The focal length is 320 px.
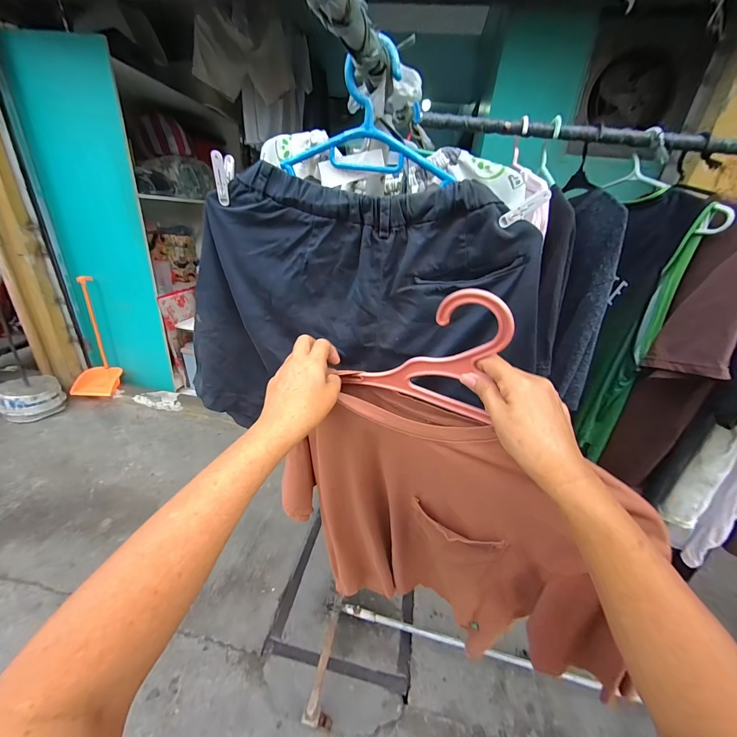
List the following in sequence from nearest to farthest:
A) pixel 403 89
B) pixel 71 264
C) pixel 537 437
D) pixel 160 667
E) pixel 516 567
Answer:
pixel 537 437
pixel 403 89
pixel 516 567
pixel 160 667
pixel 71 264

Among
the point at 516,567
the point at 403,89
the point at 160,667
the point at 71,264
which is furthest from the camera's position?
the point at 71,264

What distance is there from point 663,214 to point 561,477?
0.599 m

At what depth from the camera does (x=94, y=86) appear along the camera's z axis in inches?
63.84

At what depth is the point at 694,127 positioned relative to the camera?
1.232m

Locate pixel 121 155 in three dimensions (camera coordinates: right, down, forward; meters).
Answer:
(-1.427, -1.227, 1.823)

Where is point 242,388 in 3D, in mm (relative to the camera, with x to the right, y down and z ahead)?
(-200, 32, 501)

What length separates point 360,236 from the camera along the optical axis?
37.6cm

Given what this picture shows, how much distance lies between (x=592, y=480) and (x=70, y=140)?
2.655 meters

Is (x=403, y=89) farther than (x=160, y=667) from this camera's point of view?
No

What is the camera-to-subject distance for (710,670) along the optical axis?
201 mm

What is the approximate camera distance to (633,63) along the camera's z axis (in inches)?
47.29

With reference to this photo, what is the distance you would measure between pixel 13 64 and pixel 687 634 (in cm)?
279.8

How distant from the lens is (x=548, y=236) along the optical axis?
1.646ft

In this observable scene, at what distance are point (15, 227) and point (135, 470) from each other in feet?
4.837

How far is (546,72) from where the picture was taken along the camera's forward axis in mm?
1180

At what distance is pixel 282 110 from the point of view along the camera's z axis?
6.446 feet

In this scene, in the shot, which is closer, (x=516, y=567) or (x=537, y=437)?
(x=537, y=437)

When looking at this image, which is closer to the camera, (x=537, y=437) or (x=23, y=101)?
(x=537, y=437)

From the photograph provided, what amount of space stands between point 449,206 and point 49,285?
2.576 m

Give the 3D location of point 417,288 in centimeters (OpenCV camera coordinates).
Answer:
(6.0, -9.9, 39.0)

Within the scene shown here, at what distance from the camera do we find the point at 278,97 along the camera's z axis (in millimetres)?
1900

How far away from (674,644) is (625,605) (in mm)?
30
